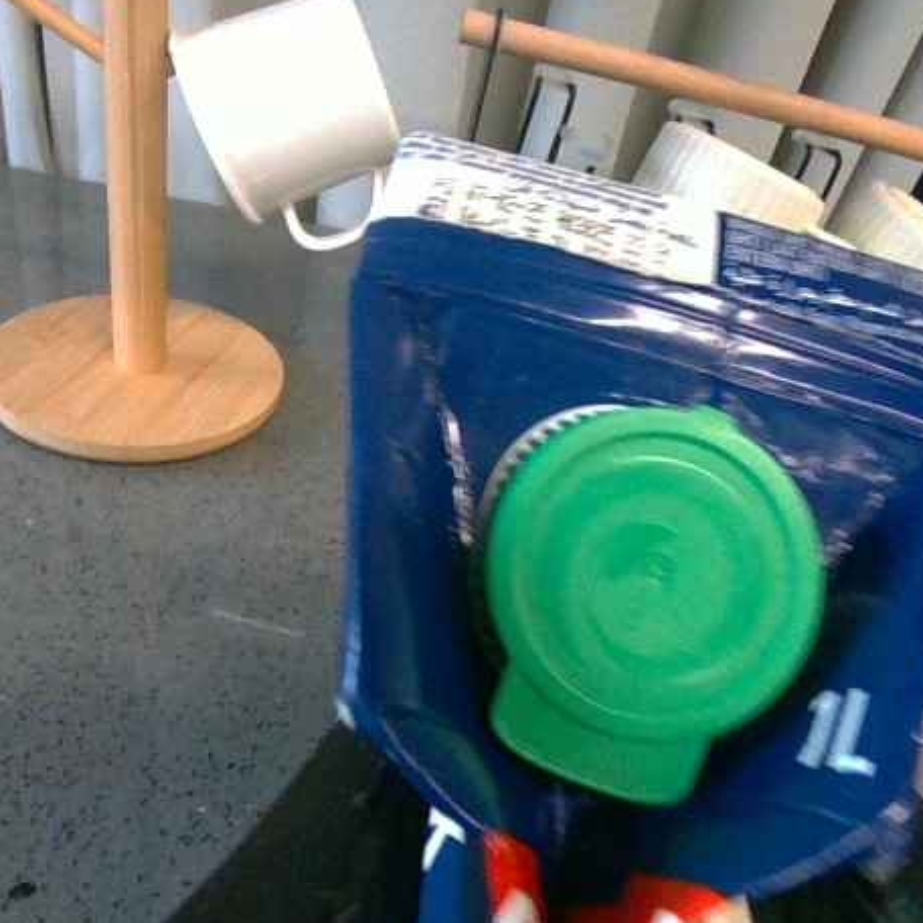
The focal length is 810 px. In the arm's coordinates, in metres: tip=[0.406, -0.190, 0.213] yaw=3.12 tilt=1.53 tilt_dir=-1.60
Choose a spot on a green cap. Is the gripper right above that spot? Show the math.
Green cap: pixel (650, 602)
Spot straight below the gripper: (554, 643)
Gap right in the image ≈ -0.002 m
Gap up in the image ≈ -0.021 m (measured in the arm's xy plane; from this camera angle, the point appears above the landing spot)
Image right, in the arm's axes = (cos(yaw), sin(yaw)) = (cos(3.12), sin(3.12)) = (-1.000, 0.022)
Image up, in the arm's axes = (-sin(yaw), cos(yaw)) = (-0.022, -1.000)
Move = gap right × image right + gap up × image up = -0.002 × (-1.000, 0.022) + (-0.021) × (-0.022, -1.000) = (0.002, 0.021) m
Target = tip + move = (0.406, -0.190) + (0.002, 0.021) = (0.408, -0.169) m
Distance to move = √(0.002² + 0.021²) = 0.021 m
Lined up (within 0.02 m)? 0.021 ≥ 0.02, so no
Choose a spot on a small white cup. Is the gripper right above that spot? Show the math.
Small white cup: pixel (286, 108)
Spot straight below the gripper: (554, 643)
Gap right in the image ≈ -0.084 m
Gap up in the image ≈ 0.235 m
Image right, in the arm's axes = (cos(yaw), sin(yaw)) = (cos(3.12), sin(3.12)) = (-1.000, 0.022)
Image up, in the arm's axes = (-sin(yaw), cos(yaw)) = (-0.022, -1.000)
Move = gap right × image right + gap up × image up = -0.084 × (-1.000, 0.022) + 0.235 × (-0.022, -1.000) = (0.079, -0.237) m
Target = tip + move = (0.406, -0.190) + (0.079, -0.237) = (0.485, -0.427) m
Distance to move = √(0.079² + (-0.237)²) = 0.250 m
Lined up (within 0.02 m)? 0.250 ≥ 0.02, so no
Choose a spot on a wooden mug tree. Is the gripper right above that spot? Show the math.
Wooden mug tree: pixel (136, 280)
Spot straight below the gripper: (554, 643)
Gap right in the image ≈ -0.138 m
Gap up in the image ≈ 0.250 m
Image right, in the arm's axes = (cos(yaw), sin(yaw)) = (cos(3.12), sin(3.12)) = (-1.000, 0.022)
Image up, in the arm's axes = (-sin(yaw), cos(yaw)) = (-0.022, -1.000)
Move = gap right × image right + gap up × image up = -0.138 × (-1.000, 0.022) + 0.250 × (-0.022, -1.000) = (0.133, -0.253) m
Target = tip + move = (0.406, -0.190) + (0.133, -0.253) = (0.539, -0.443) m
Distance to move = √(0.133² + (-0.253)²) = 0.286 m
Lined up (within 0.02 m)? 0.286 ≥ 0.02, so no
